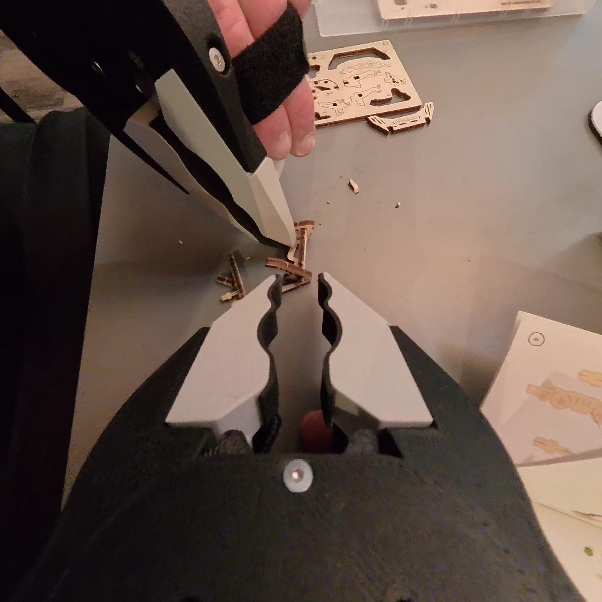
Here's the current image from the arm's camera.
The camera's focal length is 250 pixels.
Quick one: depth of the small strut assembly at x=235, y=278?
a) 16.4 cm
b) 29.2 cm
a
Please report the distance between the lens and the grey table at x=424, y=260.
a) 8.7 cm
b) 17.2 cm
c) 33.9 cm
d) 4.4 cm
b
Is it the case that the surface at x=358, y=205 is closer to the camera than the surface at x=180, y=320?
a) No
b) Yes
a
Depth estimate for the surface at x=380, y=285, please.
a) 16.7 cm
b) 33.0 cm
a
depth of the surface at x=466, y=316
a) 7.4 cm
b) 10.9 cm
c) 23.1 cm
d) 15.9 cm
d
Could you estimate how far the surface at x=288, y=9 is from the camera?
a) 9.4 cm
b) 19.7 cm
a
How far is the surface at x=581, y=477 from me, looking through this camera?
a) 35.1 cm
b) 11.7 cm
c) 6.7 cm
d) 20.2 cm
b
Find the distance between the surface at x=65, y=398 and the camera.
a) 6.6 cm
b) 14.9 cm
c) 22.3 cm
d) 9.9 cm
b
